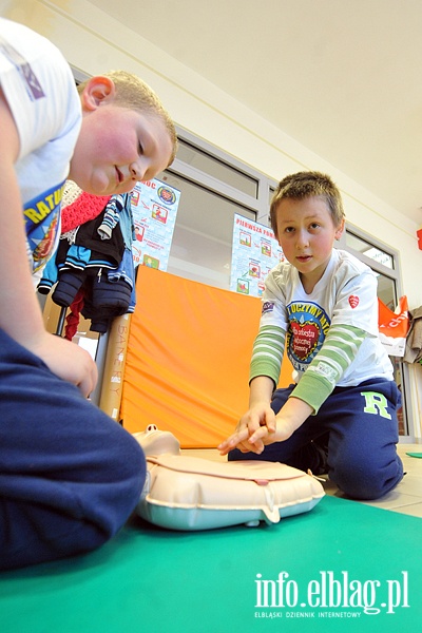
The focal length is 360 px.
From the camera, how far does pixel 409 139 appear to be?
3004mm

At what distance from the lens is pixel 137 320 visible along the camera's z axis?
1.75 meters

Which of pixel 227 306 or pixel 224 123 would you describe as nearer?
pixel 227 306

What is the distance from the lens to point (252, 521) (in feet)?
1.77

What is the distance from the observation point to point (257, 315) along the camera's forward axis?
220 centimetres

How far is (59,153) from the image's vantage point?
1.41 feet

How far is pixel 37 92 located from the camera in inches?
14.5

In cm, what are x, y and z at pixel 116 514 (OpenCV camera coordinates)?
(-11, 22, 40)

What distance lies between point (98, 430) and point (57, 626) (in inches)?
6.4

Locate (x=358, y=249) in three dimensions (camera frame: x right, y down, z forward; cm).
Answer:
(146, -66, 357)

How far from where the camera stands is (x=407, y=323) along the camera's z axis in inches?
138

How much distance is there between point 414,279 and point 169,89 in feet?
10.6

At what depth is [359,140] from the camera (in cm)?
302

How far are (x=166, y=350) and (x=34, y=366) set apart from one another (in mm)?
1407

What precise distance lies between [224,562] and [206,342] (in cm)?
154

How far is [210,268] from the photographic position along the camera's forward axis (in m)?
2.30

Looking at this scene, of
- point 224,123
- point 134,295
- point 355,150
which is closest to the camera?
point 134,295

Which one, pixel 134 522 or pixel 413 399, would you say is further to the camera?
pixel 413 399

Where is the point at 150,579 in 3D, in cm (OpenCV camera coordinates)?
(-6, 26, 36)

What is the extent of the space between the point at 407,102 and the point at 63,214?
2760mm

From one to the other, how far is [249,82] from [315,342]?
2.34 meters

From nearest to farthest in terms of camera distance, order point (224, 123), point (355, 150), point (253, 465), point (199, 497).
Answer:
1. point (199, 497)
2. point (253, 465)
3. point (224, 123)
4. point (355, 150)

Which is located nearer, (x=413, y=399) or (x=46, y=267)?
(x=46, y=267)
